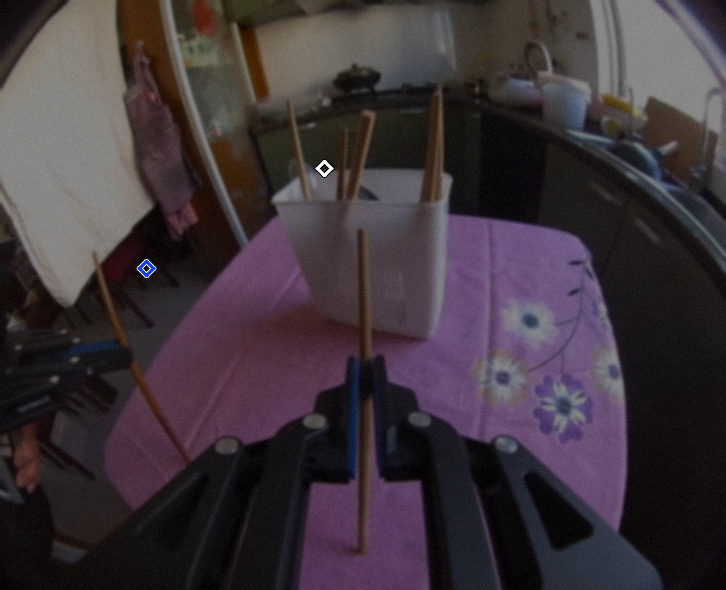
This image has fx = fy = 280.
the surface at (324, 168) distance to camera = 1.64 metres
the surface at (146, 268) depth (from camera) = 2.09 metres
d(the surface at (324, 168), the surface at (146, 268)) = 1.94 metres
